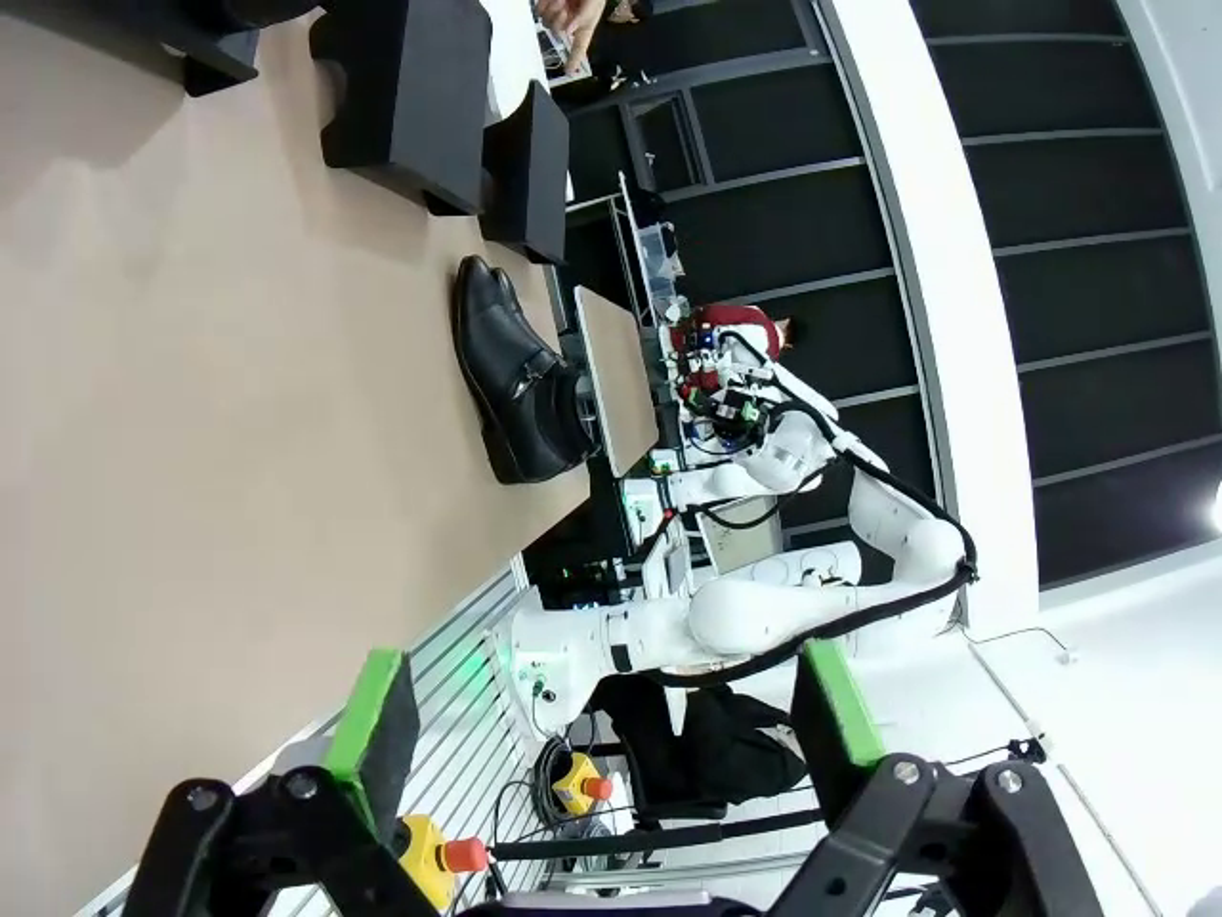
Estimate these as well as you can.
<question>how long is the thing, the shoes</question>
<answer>26.5 centimetres</answer>
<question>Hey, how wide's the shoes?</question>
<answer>10.8 centimetres</answer>
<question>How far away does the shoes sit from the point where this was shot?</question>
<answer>75.4 centimetres</answer>
